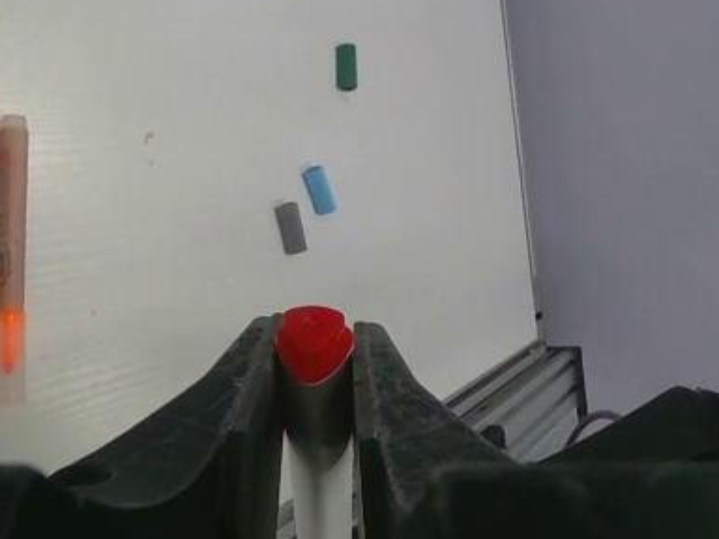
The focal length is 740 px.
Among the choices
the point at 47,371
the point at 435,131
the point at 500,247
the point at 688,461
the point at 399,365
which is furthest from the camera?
the point at 500,247

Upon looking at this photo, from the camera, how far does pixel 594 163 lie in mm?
762

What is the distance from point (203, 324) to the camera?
0.386m

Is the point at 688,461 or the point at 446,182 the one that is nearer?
the point at 688,461

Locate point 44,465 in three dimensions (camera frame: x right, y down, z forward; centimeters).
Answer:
(-13.4, 8.3, 31.0)

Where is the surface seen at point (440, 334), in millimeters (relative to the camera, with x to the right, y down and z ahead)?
(66, 52, 596)

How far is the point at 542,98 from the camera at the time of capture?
779 millimetres

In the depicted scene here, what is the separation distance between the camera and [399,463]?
0.077 m

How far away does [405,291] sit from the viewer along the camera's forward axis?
1.819ft

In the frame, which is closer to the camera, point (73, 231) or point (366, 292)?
point (73, 231)

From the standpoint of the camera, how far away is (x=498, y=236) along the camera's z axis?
69.6 cm

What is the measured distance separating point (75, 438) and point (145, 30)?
0.651ft

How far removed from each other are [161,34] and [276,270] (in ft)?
0.482

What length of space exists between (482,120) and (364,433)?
0.616 meters

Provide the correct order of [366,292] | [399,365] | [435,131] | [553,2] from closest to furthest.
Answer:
[399,365], [366,292], [435,131], [553,2]

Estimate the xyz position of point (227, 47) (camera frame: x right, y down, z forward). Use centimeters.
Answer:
(-7.4, -12.5, 40.7)

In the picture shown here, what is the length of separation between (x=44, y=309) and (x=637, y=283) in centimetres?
61.7

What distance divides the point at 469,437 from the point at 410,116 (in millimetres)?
502

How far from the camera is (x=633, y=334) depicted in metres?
0.775

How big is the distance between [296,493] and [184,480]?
0.280 ft

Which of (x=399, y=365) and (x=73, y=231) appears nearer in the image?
(x=399, y=365)

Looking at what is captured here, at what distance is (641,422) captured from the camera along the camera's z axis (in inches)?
7.45

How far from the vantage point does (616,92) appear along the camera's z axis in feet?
2.420
